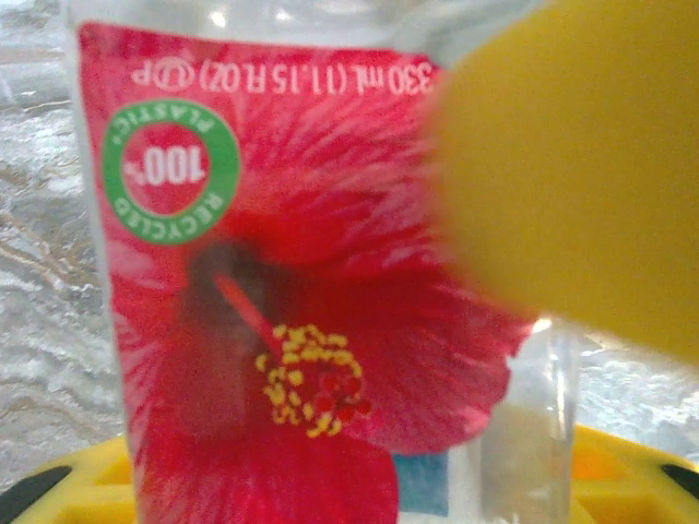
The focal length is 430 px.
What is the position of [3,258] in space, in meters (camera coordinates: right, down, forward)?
(-0.202, -0.003, 0.244)

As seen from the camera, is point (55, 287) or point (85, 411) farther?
point (55, 287)

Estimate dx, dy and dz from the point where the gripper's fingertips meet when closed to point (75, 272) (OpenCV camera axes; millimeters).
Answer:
(-167, -29, 160)

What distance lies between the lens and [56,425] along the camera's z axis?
213mm

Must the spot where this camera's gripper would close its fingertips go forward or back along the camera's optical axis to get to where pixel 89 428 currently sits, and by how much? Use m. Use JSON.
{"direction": "forward", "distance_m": 0.124}

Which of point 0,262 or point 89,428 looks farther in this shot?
point 0,262

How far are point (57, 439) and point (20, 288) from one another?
8.8 centimetres

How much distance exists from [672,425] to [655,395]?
0.92 inches

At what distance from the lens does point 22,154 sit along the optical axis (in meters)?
0.278

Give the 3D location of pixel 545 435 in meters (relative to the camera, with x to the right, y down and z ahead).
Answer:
(0.033, 0.030, 0.073)

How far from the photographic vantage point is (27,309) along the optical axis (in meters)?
0.234

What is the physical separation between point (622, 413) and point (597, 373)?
0.032 meters

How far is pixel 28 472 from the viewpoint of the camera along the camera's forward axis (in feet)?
0.658

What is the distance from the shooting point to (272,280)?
0.189 feet

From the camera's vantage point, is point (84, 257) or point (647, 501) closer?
point (647, 501)

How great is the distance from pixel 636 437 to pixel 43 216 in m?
0.440

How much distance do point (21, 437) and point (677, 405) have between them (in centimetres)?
45.3

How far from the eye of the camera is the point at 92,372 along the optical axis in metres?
0.229

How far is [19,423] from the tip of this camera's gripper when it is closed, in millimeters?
208

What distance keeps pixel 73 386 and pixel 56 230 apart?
10.0 cm

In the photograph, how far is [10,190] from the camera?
264mm

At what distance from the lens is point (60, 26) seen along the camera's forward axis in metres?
0.343

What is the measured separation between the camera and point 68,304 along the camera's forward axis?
24.2 cm

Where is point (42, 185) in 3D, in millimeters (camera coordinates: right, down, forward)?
(-201, -50, 272)

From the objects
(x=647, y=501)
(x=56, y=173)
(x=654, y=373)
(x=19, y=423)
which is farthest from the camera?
(x=654, y=373)

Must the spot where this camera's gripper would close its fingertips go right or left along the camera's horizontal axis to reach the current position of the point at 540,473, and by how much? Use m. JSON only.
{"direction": "right", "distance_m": 0.025}

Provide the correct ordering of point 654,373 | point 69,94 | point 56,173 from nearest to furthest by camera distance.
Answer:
1. point 56,173
2. point 69,94
3. point 654,373
